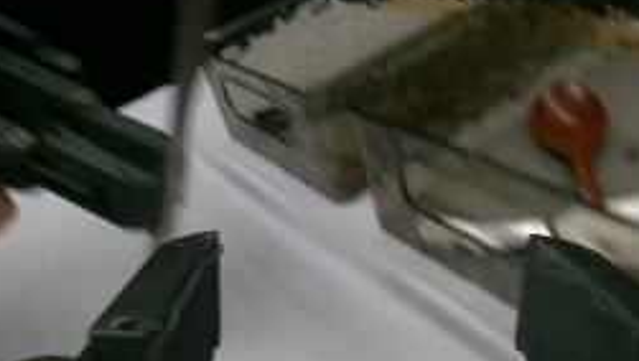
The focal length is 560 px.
Given the surface at column 75, row 141 and the surface at column 385, row 347, return the one closer to the camera. The surface at column 75, row 141.
Quick one: depth of the surface at column 235, row 57? A rough figure will do. 43 cm.
Quick one: depth of the surface at column 248, row 90? A rough figure will do. 36 cm.
The surface at column 16, row 298 vs the surface at column 390, row 303: is the first one farther from the camera? Yes.
Straight-line distance, the surface at column 390, row 303 to the surface at column 16, row 298? A rough figure will do. 24 cm.
